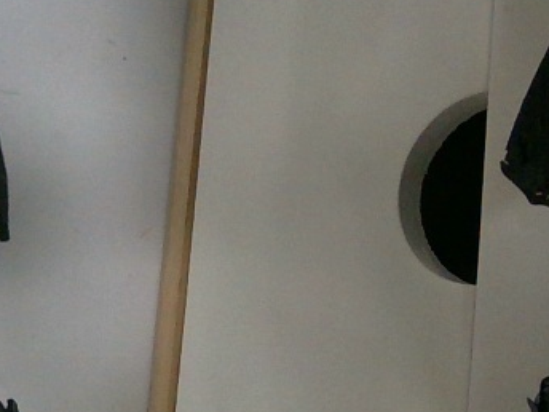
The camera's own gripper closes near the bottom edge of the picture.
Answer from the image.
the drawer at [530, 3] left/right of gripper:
Right.
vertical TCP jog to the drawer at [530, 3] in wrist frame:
Up: 5.3 centimeters.
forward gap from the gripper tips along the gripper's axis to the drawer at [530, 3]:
4.9 centimeters.
